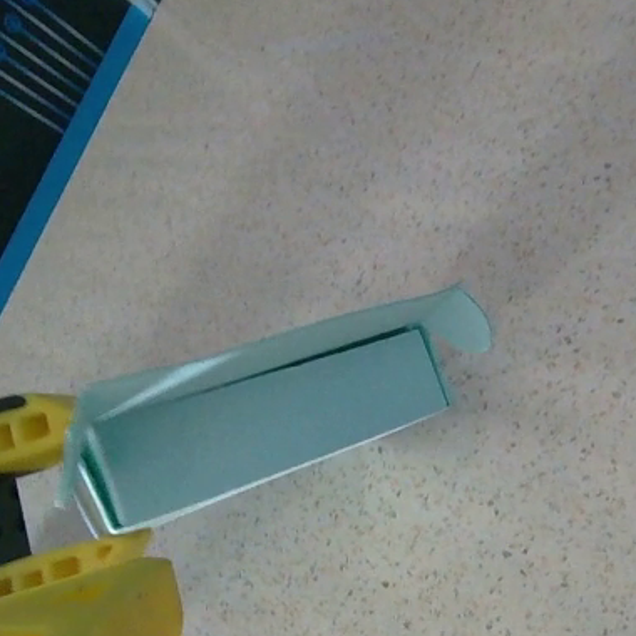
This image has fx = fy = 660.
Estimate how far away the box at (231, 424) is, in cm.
26.7
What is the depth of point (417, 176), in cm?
44.4
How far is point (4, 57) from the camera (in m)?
0.72
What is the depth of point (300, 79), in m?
0.56
